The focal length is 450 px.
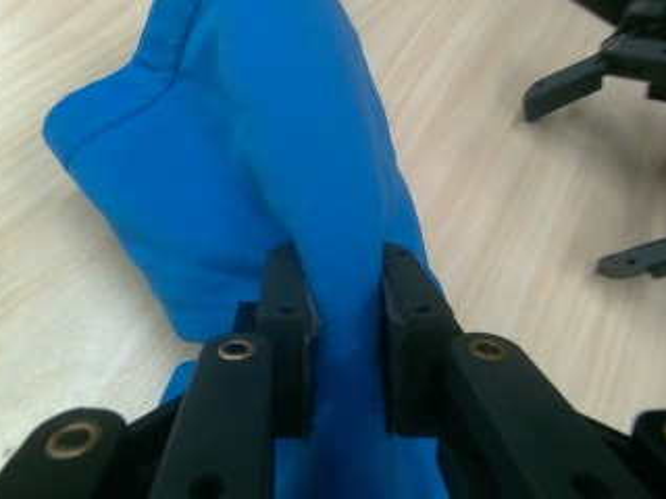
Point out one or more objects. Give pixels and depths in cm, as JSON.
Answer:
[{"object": "blue cloth", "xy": [269, 156], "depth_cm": 9.6}]

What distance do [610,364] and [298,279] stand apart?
0.182 metres

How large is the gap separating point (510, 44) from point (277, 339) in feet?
0.958

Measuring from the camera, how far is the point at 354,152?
3.97 inches

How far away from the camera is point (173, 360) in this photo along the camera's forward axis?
15.1cm

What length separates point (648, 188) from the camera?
0.275 m

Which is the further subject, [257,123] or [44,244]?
[44,244]

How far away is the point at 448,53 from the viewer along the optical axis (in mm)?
275

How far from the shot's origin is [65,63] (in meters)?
0.188

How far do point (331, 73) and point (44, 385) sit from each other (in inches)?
5.05

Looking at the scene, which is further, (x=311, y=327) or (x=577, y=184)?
(x=577, y=184)

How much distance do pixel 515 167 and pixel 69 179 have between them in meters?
0.215

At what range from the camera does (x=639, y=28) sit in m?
0.242

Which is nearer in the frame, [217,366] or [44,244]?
[217,366]

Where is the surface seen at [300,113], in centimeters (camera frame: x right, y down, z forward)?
(-0.7, -2.9, 9.7)

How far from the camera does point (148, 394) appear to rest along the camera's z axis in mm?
144

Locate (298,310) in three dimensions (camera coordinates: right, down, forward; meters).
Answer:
(-0.006, 0.011, 0.078)

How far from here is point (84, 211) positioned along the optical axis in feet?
0.537
